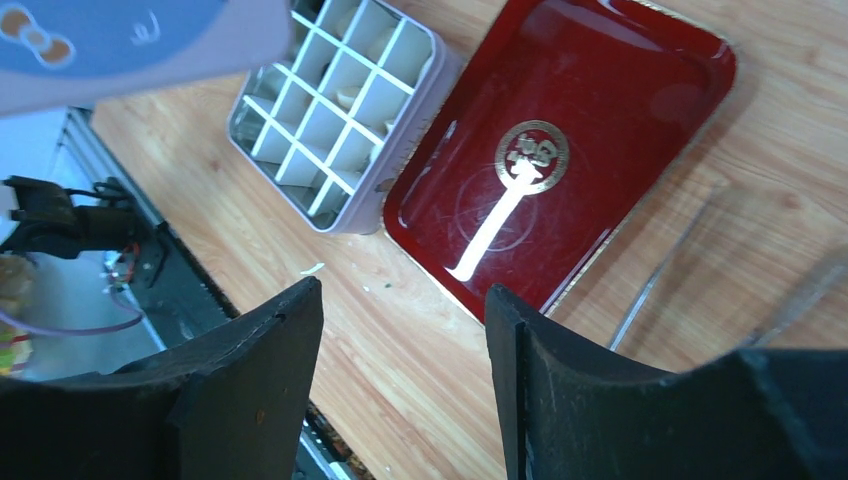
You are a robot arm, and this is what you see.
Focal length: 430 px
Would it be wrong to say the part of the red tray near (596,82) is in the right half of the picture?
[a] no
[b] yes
a
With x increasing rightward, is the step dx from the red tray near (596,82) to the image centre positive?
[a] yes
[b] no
b
